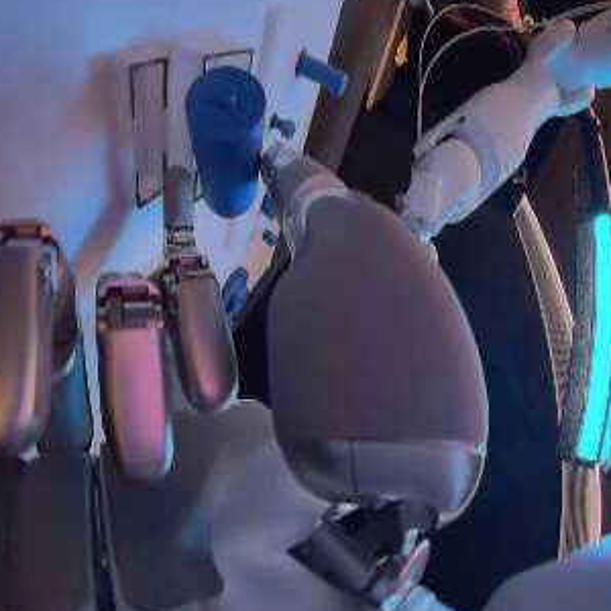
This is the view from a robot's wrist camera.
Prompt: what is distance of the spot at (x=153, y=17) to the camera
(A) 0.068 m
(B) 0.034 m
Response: A

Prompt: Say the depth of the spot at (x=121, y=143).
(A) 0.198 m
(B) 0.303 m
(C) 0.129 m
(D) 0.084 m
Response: D

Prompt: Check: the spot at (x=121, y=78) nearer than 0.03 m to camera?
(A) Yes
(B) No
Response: B

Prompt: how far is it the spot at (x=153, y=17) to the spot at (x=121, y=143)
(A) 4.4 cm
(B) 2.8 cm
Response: A

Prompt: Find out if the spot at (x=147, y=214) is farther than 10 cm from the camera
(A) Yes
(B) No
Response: A

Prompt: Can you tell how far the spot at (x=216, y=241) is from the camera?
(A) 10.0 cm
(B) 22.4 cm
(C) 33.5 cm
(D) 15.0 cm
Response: B

